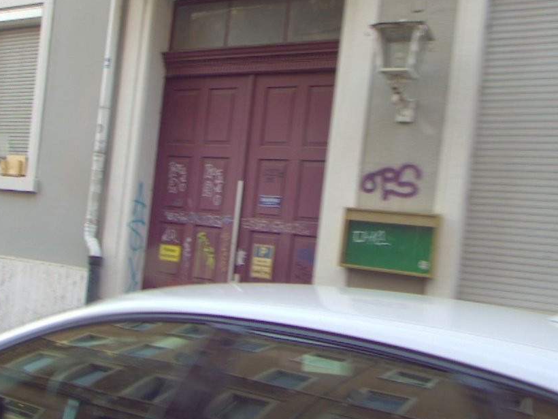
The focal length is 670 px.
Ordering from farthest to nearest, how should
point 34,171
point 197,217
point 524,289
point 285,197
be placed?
point 34,171, point 197,217, point 285,197, point 524,289

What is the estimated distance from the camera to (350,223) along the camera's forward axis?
544cm

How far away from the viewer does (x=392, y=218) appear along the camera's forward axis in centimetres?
522

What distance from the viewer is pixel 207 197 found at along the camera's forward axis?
650 centimetres

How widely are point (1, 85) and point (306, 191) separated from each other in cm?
411

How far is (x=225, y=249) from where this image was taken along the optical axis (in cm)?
633

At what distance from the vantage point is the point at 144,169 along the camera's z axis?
6.62m

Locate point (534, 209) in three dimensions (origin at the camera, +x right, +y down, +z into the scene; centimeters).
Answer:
(184, 1, 499)

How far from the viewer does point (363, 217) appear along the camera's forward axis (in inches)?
209

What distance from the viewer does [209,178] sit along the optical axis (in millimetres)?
6502

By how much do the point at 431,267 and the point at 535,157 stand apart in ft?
3.49

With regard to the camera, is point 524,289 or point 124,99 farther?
point 124,99

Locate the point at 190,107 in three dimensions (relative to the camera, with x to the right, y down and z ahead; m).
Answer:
(-0.88, -0.97, 6.70)

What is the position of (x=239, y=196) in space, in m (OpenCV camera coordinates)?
(-0.37, -0.11, 6.31)

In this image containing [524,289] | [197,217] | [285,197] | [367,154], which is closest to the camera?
[524,289]

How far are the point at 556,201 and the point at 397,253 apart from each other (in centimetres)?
116

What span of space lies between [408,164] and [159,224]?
268 cm

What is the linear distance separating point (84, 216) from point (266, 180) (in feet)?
6.41

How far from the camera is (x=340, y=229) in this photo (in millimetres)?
5483

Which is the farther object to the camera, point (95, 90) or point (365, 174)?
point (95, 90)

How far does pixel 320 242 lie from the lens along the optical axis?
5.86 metres

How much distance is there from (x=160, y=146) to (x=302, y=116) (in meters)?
1.57

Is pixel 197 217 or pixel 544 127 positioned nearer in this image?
pixel 544 127
